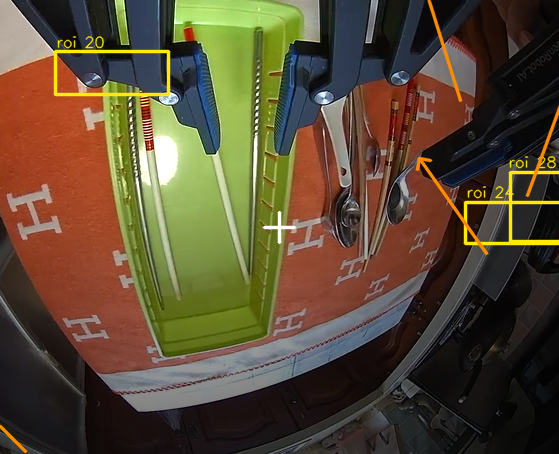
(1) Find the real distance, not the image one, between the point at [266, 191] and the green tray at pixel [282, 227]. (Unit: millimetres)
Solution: They're about 32mm apart.
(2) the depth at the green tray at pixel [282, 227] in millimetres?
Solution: Roughly 194mm from the viewpoint.
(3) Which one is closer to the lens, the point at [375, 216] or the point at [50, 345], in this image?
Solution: The point at [375, 216], by the look of it.
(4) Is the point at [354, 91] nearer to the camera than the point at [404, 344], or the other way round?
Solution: It's the point at [354, 91].
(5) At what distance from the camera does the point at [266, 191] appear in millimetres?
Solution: Roughly 203mm.
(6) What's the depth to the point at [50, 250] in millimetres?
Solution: Somewhere near 157mm.
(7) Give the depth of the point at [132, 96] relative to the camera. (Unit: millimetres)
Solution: It's 135mm away.
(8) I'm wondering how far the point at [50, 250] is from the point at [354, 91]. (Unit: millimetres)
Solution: They're about 318mm apart.
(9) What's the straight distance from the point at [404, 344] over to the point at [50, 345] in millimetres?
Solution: I get 1140mm.
